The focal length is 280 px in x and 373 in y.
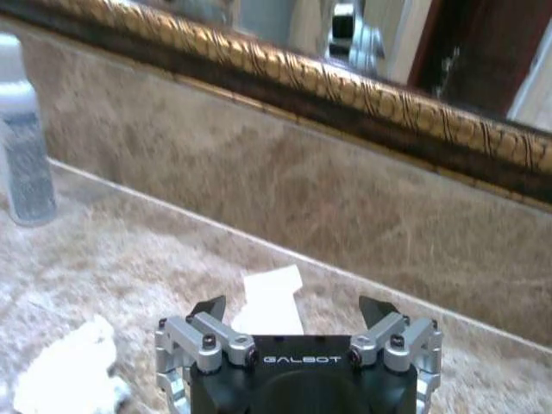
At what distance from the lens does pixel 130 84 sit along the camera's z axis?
32.7 cm

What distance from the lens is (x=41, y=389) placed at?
193 mm

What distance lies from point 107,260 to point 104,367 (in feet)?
0.35

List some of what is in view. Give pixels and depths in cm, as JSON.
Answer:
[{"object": "flat white packet", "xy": [272, 298], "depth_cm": 28.9}]

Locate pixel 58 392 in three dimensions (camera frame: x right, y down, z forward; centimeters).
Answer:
(-15.1, 9.3, 19.1)

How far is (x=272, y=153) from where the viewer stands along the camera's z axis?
318mm

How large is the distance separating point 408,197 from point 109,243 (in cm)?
32.7

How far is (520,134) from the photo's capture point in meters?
0.26

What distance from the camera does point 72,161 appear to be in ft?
1.23

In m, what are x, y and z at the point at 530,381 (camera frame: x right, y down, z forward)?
(0.266, 0.133, 0.294)

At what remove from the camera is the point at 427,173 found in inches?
11.54

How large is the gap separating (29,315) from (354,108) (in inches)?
12.62

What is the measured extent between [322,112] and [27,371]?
29.5 cm

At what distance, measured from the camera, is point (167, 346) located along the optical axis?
5.64 inches

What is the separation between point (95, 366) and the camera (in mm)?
202
